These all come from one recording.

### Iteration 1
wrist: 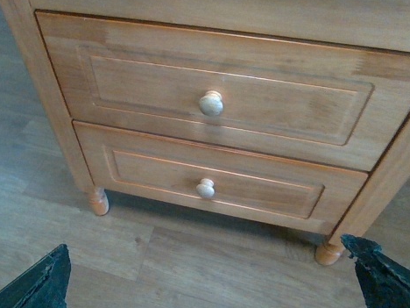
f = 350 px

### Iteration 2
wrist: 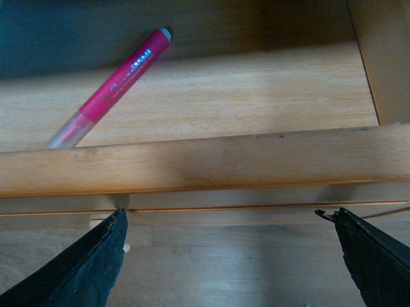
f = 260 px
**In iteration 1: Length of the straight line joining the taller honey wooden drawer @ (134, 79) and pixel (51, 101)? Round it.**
5 inches

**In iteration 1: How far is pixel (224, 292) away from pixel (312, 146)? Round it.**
12 inches

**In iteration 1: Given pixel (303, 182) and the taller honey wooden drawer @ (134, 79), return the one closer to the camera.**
the taller honey wooden drawer @ (134, 79)

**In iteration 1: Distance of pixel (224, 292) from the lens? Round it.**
22 inches

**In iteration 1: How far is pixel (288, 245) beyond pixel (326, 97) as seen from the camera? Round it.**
11 inches

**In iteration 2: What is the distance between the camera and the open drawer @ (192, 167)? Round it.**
3 inches

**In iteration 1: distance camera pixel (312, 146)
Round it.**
16 inches

